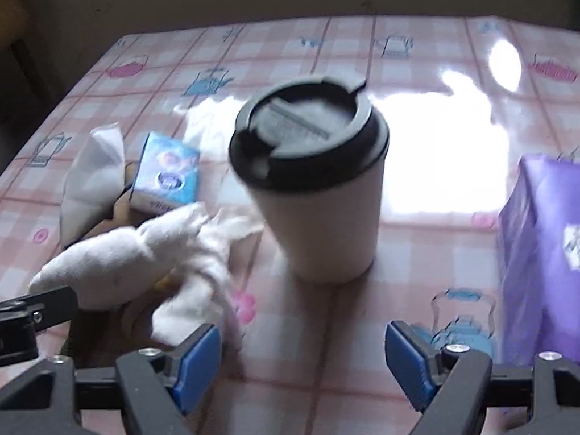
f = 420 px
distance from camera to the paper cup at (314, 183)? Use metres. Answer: Depth: 0.198 metres.
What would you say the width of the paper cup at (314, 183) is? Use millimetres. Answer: I'd put it at 80 millimetres.
